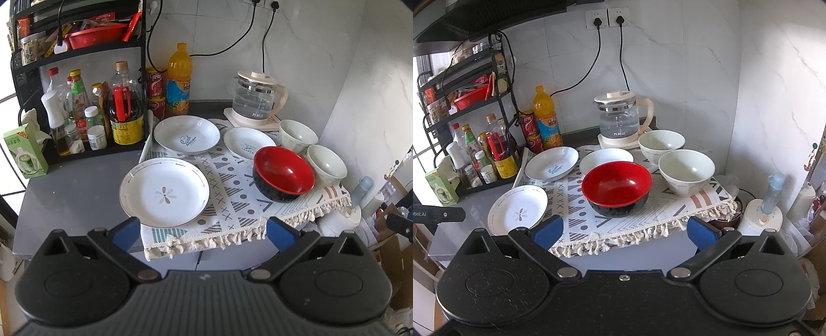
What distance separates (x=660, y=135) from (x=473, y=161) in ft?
2.462

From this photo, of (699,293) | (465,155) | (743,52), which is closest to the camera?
(699,293)

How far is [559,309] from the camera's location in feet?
0.129

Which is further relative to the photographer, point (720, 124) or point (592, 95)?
point (720, 124)

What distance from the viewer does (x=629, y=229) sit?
44.7 cm

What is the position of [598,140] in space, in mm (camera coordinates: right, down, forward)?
(-110, -129, 814)

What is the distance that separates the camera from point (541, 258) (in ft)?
0.204

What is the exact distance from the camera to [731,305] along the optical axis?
3.7 cm

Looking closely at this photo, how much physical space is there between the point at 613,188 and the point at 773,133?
89.1 centimetres

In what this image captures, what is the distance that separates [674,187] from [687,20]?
0.781 m

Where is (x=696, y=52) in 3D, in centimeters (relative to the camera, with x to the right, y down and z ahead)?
(35.5, -57.2, 76.1)

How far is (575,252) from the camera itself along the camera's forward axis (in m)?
0.420

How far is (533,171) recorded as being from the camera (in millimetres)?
655

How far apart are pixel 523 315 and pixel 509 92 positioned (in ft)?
2.659

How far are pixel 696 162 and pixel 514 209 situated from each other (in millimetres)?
571

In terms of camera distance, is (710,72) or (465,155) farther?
(710,72)

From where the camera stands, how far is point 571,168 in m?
0.620

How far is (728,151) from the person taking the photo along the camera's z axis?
118.7 centimetres

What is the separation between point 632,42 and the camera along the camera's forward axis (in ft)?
2.223

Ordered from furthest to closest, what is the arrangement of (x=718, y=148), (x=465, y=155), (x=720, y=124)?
1. (x=718, y=148)
2. (x=720, y=124)
3. (x=465, y=155)

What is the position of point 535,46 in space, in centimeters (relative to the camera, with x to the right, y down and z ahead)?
(-34.6, -48.9, 58.3)

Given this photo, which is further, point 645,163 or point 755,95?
point 755,95

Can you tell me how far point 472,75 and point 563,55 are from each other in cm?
39.9
